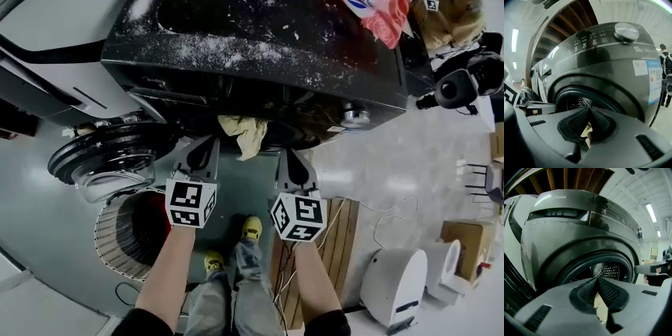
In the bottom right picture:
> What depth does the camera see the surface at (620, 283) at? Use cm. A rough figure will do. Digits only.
6
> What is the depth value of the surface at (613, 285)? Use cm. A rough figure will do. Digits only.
6
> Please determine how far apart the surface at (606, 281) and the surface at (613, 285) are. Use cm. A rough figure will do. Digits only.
2
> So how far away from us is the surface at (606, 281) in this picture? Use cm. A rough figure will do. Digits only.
8
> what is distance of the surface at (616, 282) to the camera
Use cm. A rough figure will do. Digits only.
7
